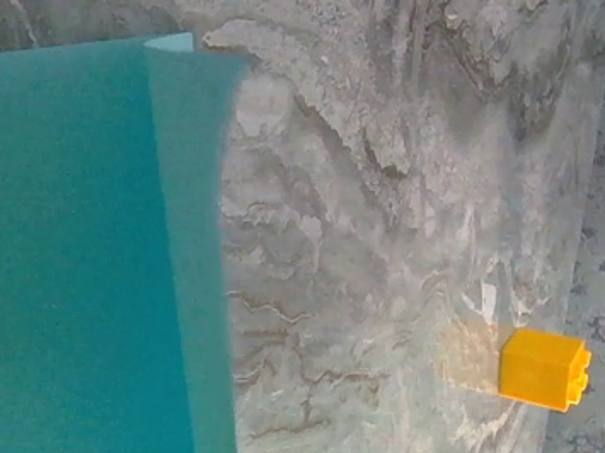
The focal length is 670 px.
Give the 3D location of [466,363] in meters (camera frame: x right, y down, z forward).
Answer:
(0.083, 0.071, 0.351)

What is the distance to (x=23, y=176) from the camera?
10.2 cm

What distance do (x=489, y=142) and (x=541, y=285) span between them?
0.177 m

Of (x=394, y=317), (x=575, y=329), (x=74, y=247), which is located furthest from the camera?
(x=575, y=329)

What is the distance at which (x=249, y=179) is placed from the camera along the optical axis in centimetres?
16.8

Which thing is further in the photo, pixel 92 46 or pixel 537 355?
pixel 537 355

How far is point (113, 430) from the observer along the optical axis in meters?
0.122

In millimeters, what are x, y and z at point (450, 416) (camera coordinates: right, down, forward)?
(74, 96, 341)

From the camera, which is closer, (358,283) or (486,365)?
(358,283)

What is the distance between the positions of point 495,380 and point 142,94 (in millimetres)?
341

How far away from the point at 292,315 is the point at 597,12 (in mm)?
382

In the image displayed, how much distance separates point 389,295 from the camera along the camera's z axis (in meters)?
0.253

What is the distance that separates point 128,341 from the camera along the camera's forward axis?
0.122 metres

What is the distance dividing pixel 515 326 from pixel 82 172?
0.365 metres

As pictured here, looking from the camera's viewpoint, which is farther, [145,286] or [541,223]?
[541,223]

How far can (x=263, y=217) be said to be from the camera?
0.176 m

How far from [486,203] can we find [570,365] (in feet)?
0.390

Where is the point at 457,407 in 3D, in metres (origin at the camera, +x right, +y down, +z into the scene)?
(0.080, 0.095, 0.351)

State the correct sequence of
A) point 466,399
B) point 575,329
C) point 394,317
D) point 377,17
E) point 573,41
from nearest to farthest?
point 377,17 < point 394,317 < point 466,399 < point 573,41 < point 575,329

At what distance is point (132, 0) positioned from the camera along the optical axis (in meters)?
0.129

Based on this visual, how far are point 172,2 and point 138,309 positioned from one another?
6.3cm

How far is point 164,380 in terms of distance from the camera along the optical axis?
13.0 centimetres

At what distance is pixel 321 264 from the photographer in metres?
0.205
